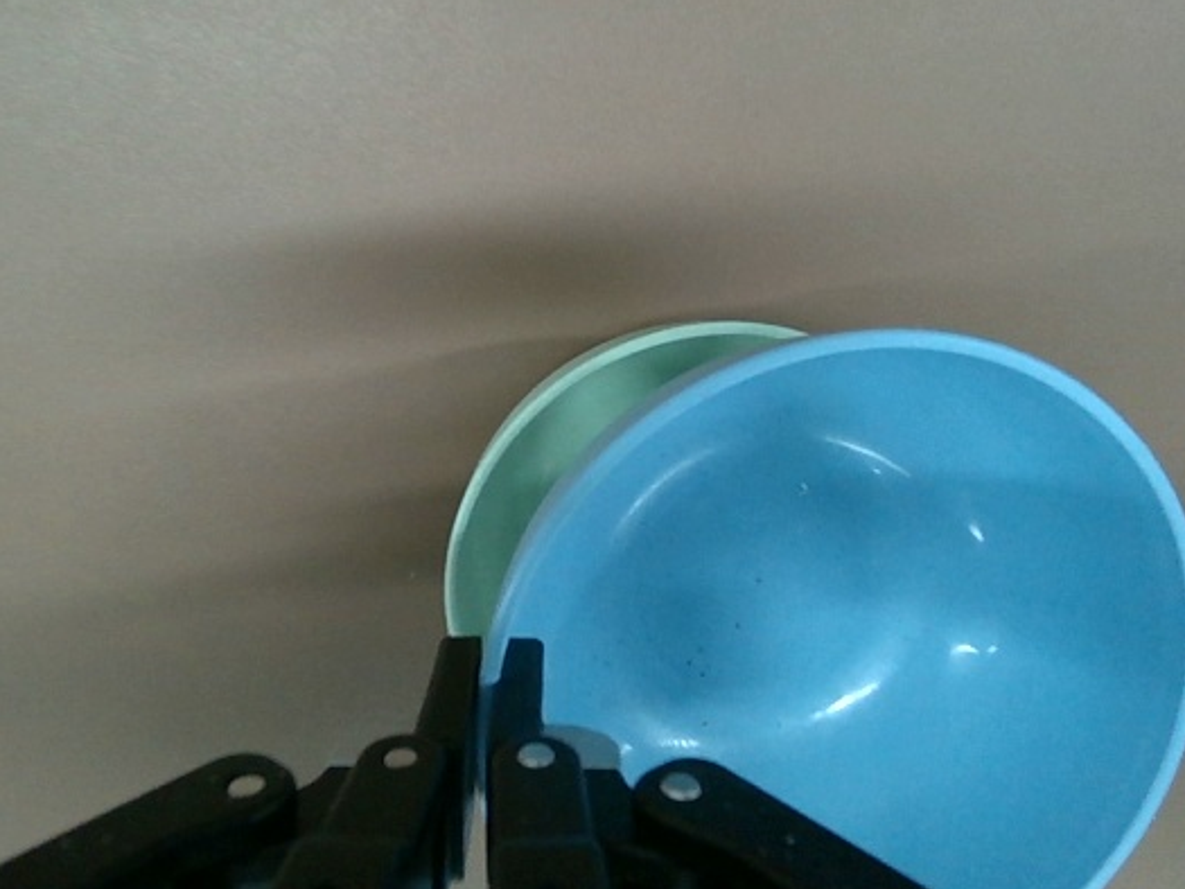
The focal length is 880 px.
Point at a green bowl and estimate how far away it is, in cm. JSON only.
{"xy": [533, 465], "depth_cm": 22.9}
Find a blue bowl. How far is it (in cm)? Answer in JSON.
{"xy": [876, 601], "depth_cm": 20.4}
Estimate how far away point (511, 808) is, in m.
0.104
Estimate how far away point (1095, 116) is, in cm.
26.0
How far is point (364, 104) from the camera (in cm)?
22.9
